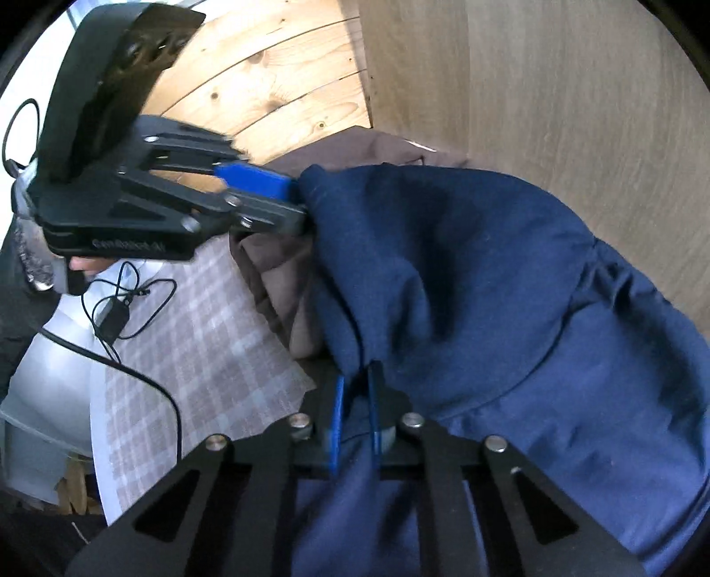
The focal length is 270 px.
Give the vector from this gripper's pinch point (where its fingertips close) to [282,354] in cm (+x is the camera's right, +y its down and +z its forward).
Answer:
(-5.2, 0.4, 5.9)

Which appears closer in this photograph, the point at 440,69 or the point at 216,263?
the point at 440,69

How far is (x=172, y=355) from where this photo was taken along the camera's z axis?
226 millimetres

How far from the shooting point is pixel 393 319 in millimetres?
128

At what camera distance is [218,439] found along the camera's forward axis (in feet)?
0.203

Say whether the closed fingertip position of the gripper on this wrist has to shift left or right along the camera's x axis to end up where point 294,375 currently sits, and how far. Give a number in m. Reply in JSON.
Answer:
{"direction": "left", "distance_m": 0.042}

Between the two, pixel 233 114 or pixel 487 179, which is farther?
pixel 233 114

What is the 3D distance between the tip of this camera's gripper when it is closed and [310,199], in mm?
90

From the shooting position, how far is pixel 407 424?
0.235 feet

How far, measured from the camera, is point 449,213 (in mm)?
138

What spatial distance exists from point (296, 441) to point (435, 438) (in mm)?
38

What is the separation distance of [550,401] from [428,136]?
0.299 m

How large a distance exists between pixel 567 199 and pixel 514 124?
78 mm

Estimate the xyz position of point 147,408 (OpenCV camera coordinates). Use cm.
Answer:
(-20.8, 11.1, 20.2)

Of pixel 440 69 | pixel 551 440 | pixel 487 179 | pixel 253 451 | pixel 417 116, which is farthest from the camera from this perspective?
pixel 417 116

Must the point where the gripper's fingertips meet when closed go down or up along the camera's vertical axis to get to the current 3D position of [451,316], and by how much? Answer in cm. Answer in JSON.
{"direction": "up", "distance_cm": 2.8}

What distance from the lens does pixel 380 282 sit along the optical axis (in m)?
0.131

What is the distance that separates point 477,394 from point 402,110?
0.330 m

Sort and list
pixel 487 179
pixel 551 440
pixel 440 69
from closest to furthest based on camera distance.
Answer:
1. pixel 551 440
2. pixel 487 179
3. pixel 440 69

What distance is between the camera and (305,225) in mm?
142

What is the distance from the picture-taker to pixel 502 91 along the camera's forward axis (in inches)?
6.27

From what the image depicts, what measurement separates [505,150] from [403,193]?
0.135 metres

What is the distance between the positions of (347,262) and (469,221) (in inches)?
2.62

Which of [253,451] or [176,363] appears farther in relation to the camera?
[176,363]

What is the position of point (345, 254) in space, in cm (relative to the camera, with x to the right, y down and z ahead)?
(-0.5, -2.0, 12.8)

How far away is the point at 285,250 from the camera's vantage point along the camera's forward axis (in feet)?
0.554

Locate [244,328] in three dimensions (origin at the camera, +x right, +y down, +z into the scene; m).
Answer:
(-0.090, 0.025, 0.213)
